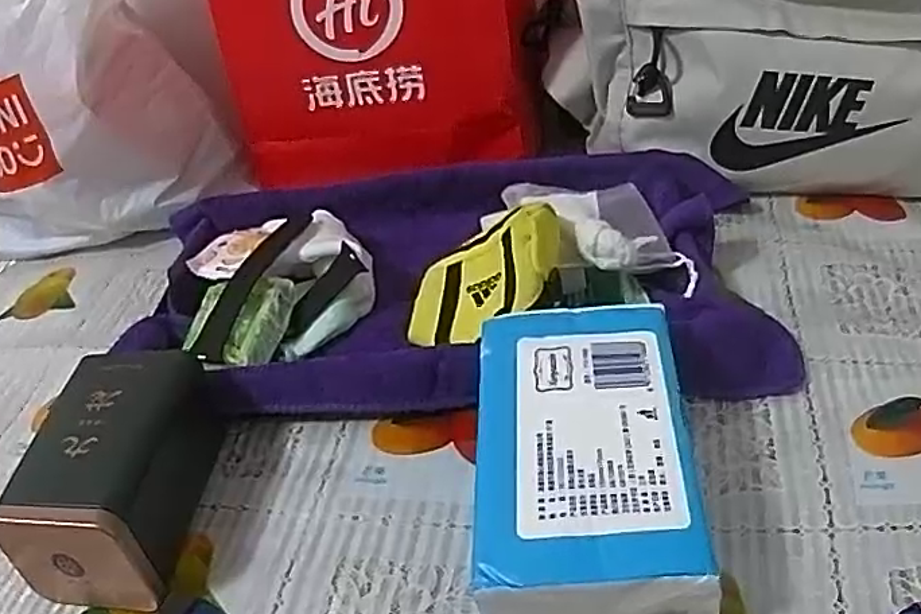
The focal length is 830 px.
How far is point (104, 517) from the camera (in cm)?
31.2
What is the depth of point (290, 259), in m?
0.489
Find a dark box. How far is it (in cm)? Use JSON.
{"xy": [109, 481], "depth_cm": 32.6}
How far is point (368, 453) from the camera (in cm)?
41.6
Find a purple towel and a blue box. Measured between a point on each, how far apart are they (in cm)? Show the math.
Purple towel: at (408, 220), depth ≈ 58.0 cm
Blue box: at (589, 512), depth ≈ 30.4 cm
Gap across the image ≈ 20.0 cm
Depth gap = 58.0 - 30.4 = 27.6 cm
Straight-line distance = sqrt(gap across the image^2 + depth gap^2) = sqrt(20.0^2 + 27.6^2) = 34.1 cm
